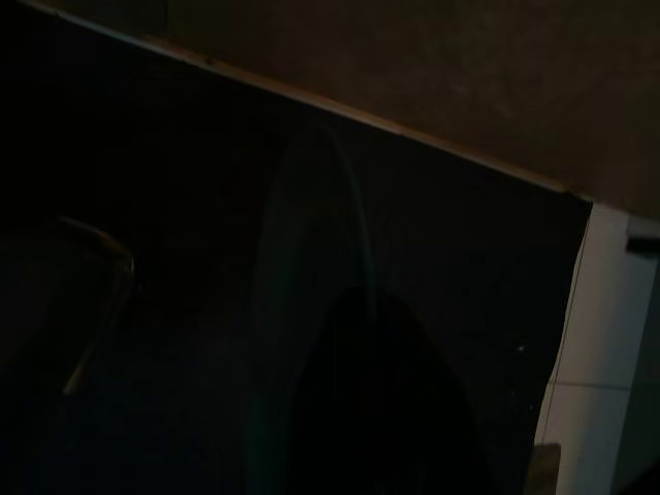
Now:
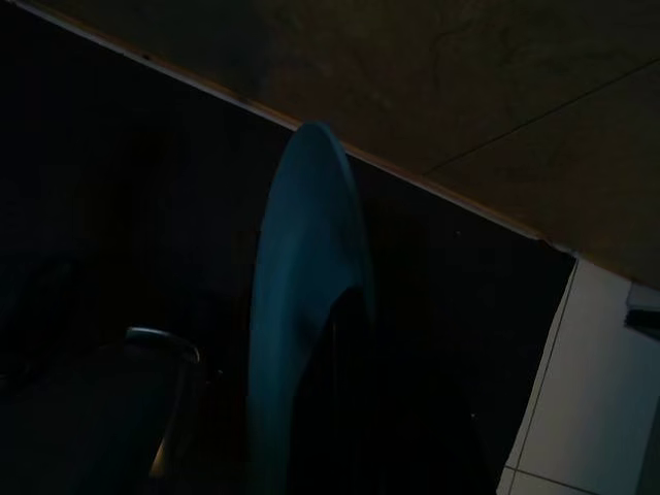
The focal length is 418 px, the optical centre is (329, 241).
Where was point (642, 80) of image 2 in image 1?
out of view
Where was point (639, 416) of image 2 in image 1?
[636, 320]
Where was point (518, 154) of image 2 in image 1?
[599, 142]
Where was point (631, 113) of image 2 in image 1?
out of view
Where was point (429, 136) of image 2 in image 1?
[515, 130]
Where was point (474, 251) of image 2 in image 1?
[518, 212]
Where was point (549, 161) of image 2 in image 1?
[626, 146]
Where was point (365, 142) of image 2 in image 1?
[435, 132]
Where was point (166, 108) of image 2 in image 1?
[239, 121]
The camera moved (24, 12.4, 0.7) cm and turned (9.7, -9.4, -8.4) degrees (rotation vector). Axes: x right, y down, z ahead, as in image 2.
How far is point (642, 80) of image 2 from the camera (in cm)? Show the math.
In image 1: out of view, so can't triangulate
Depth by eye ~ 32.2 cm
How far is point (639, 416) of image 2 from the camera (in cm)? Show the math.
In image 1: (636, 320)
Lens distortion: small
Corrected for the turn = (636, 320) rotated by (-9.7, 9.4, 8.4) degrees = (758, 477)
Parallax in x = 758 - 639 = 119 px
Pixels from centre = 758 - 329 = 429 px
Depth = (focal length * move right - pixels from centre * move ahead) / parallax = (418 * 24 - 429 * 0.7) / 119 = (10032 - 300.3) / 119 = 9731.7 / 119 = 81.8 cm
